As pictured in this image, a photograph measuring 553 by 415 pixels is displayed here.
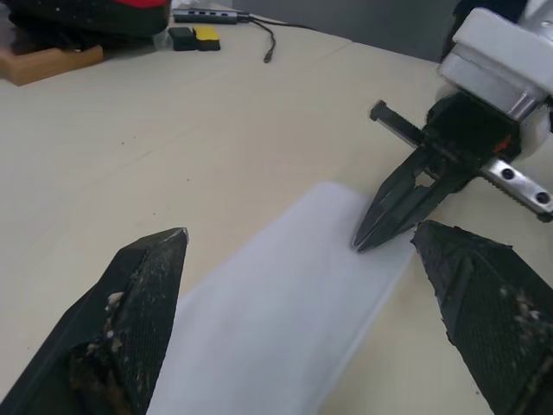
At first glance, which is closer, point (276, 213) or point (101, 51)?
point (276, 213)

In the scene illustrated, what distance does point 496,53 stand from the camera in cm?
14.5

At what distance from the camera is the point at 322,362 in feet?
0.639

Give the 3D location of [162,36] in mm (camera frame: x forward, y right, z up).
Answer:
(520, -176, 266)

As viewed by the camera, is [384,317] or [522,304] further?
[384,317]

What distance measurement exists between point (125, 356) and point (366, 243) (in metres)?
0.192

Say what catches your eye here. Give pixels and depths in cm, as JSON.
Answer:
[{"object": "white cloth", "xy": [285, 319], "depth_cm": 21.2}]

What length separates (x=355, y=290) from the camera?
231mm

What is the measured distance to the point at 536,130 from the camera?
0.189 metres

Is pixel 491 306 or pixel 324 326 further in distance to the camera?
pixel 324 326

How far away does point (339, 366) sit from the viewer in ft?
0.637

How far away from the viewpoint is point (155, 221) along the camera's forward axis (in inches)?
10.00

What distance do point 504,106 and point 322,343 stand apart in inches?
6.18

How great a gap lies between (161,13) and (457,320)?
55.3cm

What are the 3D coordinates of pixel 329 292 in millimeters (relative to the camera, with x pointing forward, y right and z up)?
(229, 36, -56)

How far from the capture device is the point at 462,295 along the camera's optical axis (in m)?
0.078

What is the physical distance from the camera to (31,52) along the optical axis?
0.428 m

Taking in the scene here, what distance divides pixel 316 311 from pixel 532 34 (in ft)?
0.585
